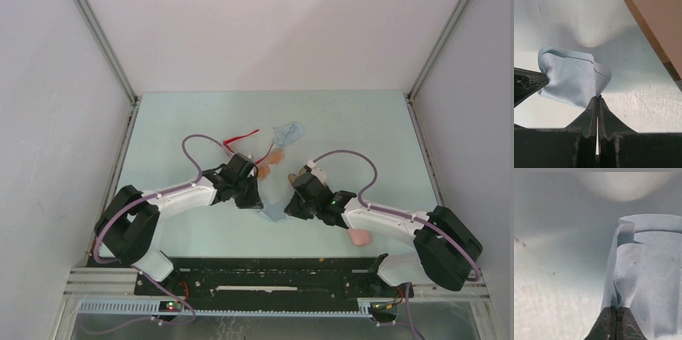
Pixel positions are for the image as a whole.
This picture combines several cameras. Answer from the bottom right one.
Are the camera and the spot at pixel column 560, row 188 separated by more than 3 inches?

Yes.

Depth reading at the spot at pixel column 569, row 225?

Approx. 7 inches.

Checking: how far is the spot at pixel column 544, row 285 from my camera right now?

Approx. 7 inches.

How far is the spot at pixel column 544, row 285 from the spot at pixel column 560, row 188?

Approx. 2 inches.

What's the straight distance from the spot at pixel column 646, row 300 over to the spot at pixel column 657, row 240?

Approx. 1 inch.

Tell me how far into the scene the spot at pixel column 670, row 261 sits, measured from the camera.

Approx. 6 inches.

